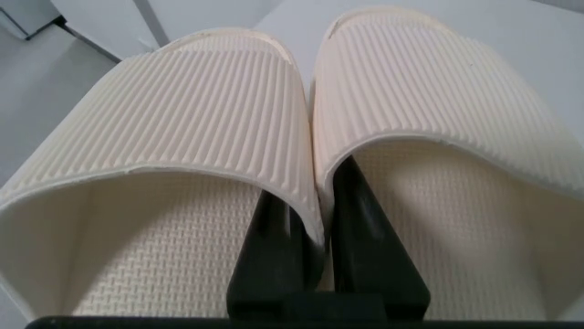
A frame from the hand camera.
(1) What is the depth value of the spot at pixel column 75, row 93? Reply in plain English.
Solution: Estimated at 1.45 m.
